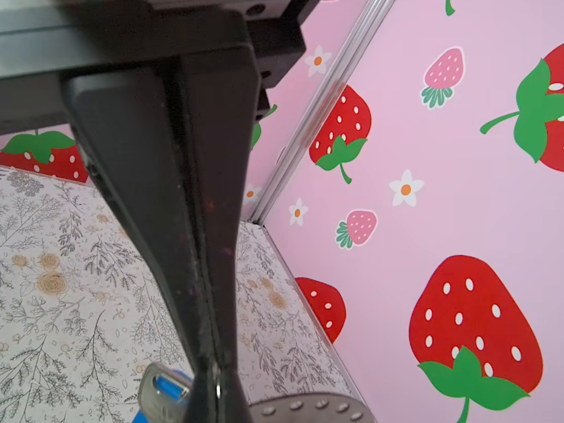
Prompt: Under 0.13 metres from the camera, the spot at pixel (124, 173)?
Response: Yep.

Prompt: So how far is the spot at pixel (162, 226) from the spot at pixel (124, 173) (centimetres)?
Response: Roughly 1.5 centimetres.

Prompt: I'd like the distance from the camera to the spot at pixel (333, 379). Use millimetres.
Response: Roughly 658 millimetres.

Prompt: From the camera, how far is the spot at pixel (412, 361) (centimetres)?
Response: Roughly 64.4 centimetres.

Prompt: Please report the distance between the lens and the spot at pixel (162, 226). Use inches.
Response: Roughly 3.3 inches.

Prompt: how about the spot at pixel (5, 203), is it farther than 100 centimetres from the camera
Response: Nope.

